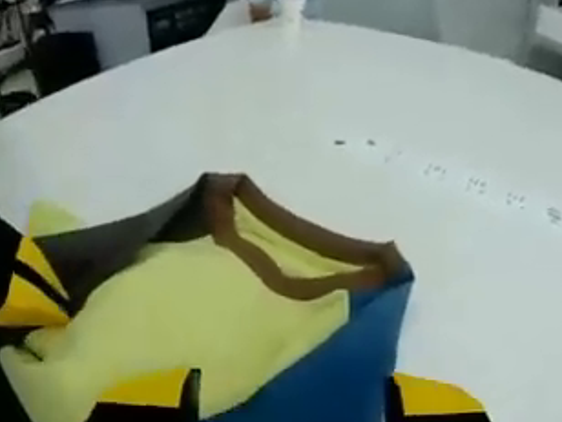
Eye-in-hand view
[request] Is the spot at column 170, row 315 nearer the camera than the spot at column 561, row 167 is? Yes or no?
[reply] Yes
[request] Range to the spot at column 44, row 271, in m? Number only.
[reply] 0.200
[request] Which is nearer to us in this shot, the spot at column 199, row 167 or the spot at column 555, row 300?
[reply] spot at column 555, row 300
